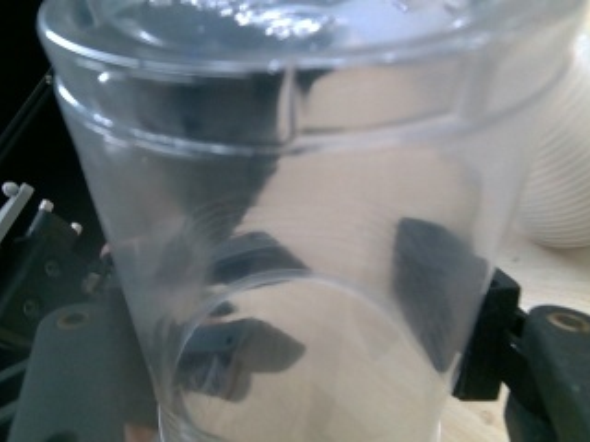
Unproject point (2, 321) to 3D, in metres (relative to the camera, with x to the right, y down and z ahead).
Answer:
(-0.120, 0.041, 0.153)

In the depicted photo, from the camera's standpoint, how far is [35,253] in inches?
6.67

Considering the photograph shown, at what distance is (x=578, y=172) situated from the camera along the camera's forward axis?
18.2cm

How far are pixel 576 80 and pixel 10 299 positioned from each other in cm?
24.1

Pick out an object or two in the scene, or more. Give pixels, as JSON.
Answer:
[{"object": "cup", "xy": [283, 210]}]

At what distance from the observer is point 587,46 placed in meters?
0.17

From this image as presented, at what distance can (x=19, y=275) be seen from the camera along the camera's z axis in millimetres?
163

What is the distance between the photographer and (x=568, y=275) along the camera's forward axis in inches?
8.19

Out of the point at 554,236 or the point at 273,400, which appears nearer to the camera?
the point at 273,400

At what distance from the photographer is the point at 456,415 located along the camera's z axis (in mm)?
210

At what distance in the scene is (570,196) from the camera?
0.19 metres

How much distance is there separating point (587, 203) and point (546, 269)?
0.04 metres

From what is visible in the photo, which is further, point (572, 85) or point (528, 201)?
point (528, 201)

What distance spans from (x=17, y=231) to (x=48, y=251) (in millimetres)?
17

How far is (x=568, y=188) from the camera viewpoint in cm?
18.7

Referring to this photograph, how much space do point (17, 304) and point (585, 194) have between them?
25.2 centimetres

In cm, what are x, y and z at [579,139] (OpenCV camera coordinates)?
(11.5, -3.3, 17.3)
